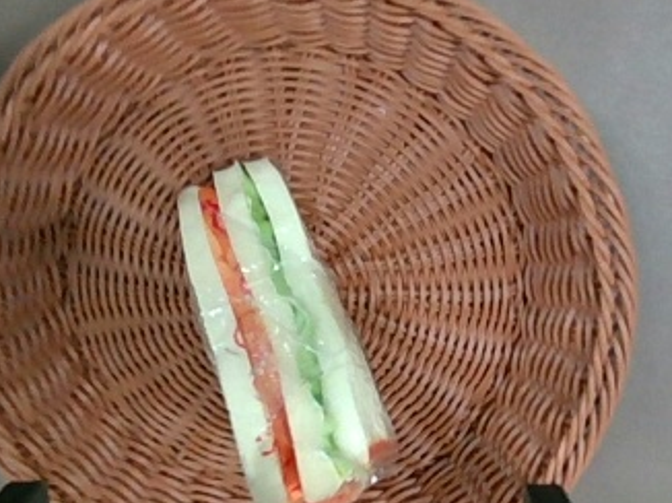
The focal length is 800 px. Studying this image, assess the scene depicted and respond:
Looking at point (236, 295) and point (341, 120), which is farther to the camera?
point (341, 120)

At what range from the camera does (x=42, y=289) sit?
1.226 ft

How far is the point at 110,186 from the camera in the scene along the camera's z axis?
0.369m

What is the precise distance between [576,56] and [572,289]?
0.351 ft

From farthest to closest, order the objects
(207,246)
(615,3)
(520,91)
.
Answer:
1. (615,3)
2. (207,246)
3. (520,91)

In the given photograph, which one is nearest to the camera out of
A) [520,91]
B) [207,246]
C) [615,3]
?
[520,91]

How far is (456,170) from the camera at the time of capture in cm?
35.7

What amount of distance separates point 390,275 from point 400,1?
0.401 feet

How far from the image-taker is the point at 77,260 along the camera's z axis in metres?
0.378

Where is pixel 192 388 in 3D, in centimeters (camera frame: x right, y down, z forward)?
(-6.8, 6.5, 38.5)

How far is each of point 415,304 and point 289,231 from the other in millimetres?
78

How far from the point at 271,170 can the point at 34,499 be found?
0.704ft

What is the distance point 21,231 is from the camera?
0.358 metres

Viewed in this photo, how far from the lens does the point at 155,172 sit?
36.7 centimetres

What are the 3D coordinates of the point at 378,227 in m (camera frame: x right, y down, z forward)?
(0.019, -0.011, 0.361)

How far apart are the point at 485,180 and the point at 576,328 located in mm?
77

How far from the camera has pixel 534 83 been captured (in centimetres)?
30.9

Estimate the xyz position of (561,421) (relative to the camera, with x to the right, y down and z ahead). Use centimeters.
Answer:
(9.6, 7.2, 33.8)

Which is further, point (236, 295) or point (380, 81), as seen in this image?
point (380, 81)

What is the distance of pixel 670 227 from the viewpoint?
37.1cm

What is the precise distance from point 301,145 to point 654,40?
0.543 feet

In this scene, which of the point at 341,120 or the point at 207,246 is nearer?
the point at 207,246

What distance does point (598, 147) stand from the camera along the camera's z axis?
1.020 ft
